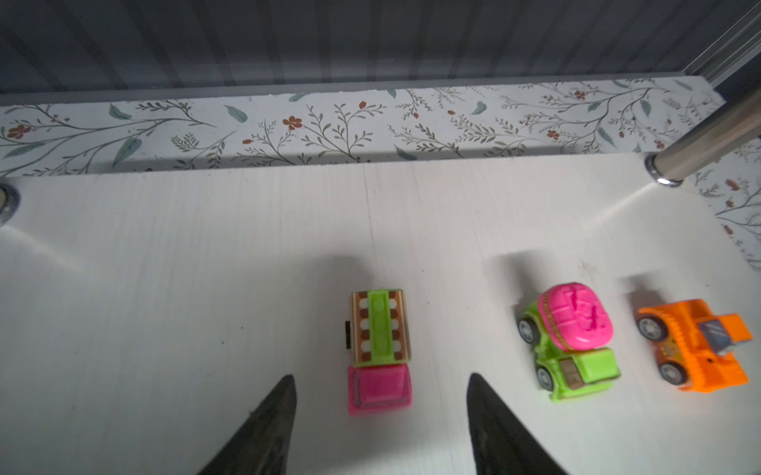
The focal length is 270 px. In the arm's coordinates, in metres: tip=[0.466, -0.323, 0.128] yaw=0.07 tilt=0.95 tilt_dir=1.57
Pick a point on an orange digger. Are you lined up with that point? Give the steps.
Orange digger: at (696, 345)
Going straight down, the gripper lands at: (374, 391)
Offset right in the image ≈ 0.170 m
Offset up in the image ≈ 0.018 m
Image right, in the arm's axes = (cos(yaw), sin(yaw)) = (cos(0.07), sin(0.07)) = (0.998, 0.070)
Image up, in the arm's axes = (-sin(yaw), cos(yaw)) = (-0.070, 0.998)
Move = offset right × image right + offset up × image up = 0.170 × (0.998, 0.070) + 0.018 × (-0.070, 0.998) = (0.168, 0.030) m
Target = tip + move = (0.466, -0.323) + (0.168, 0.030) = (0.634, -0.293) m
Length of the move = √(0.168² + 0.030²) = 0.171 m
Lined up (within 0.02 m)? 0.171 ≥ 0.02, so no
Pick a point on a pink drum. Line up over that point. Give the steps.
Pink drum: at (569, 341)
Going straight down, the gripper lands at: (374, 391)
Offset right in the image ≈ 0.091 m
Offset up in the image ≈ 0.019 m
Image right, in the arm's axes = (cos(yaw), sin(yaw)) = (cos(0.07), sin(0.07)) = (0.998, 0.070)
Image up, in the arm's axes = (-sin(yaw), cos(yaw)) = (-0.070, 0.998)
Move = offset right × image right + offset up × image up = 0.091 × (0.998, 0.070) + 0.019 × (-0.070, 0.998) = (0.089, 0.025) m
Target = tip + move = (0.466, -0.323) + (0.089, 0.025) = (0.555, -0.298) m
Length of the move = √(0.089² + 0.025²) = 0.092 m
Lined up before moving (within 0.02 m)? 0.092 ≥ 0.02, so no
